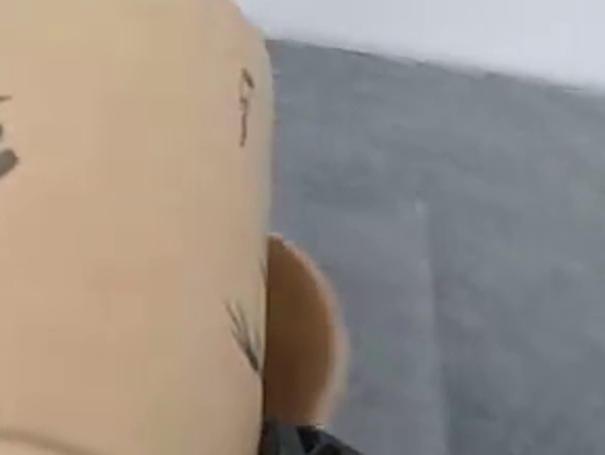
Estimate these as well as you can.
need distance pixel x=166, y=78 to pixel x=455, y=183
[centimetres] Roughly is fine. Just the number.
Answer: 37
Which sits in front relative to the camera, pixel x=166, y=78 or the tan paper cup located at x=5, y=300?
Answer: tan paper cup located at x=5, y=300
Give me the range from the camera to pixel x=541, y=273. [centimetres] Roughly is fine. Just the number.
Answer: 48
What's the z-distance of pixel x=455, y=183 from the camera? [centimetres] Roughly is fine. Just the number.
Answer: 49
From the tan paper cup located at x=5, y=300, how far is pixel x=216, y=426? [centimetres] Roughly is fine. Just the number.
Answer: 3
